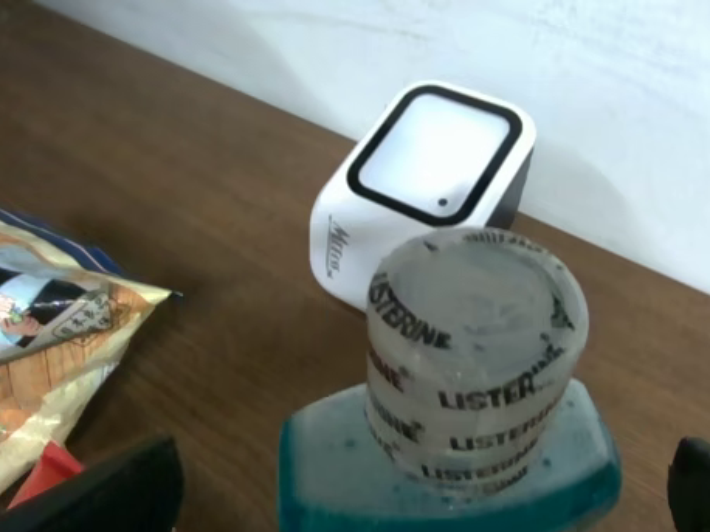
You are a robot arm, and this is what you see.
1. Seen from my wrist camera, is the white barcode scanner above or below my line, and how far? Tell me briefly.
9 mm up in the tool frame.
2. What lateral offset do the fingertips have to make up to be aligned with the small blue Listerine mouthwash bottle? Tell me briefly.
Roughly 4 mm to the right.
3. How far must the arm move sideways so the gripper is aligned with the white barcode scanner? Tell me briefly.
Close to 2 mm to the right.
